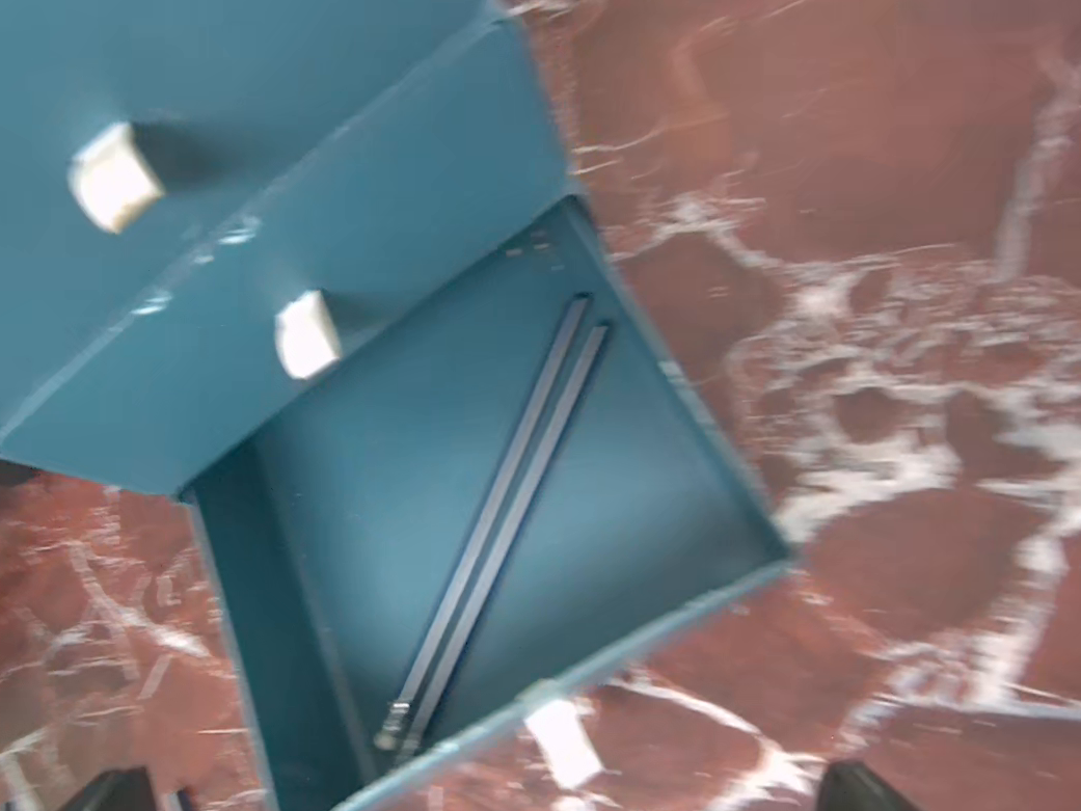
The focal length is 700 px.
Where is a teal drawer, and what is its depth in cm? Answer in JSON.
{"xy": [342, 504], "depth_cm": 32.1}
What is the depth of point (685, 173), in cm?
31.2
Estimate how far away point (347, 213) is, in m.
0.200
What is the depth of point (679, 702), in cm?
25.3
